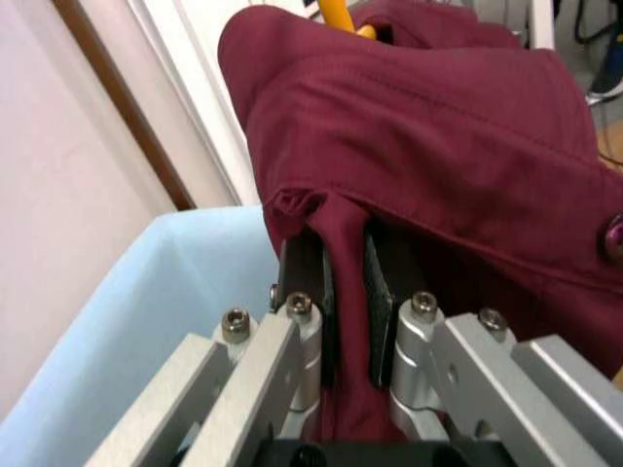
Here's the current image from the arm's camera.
How far back from the lens is the spot at pixel x=344, y=105? Answer: 120 millimetres
What's the camera depth reading for the red shirt at x=428, y=147? Answer: 117 millimetres
Length of the straight line joining the red shirt at x=428, y=147 and the spot at pixel x=308, y=138? Answer: 45 millimetres
How far back from the lens is the spot at pixel x=308, y=138? Answer: 122 millimetres
Depth reading at the spot at pixel x=396, y=159? Answer: 120 millimetres
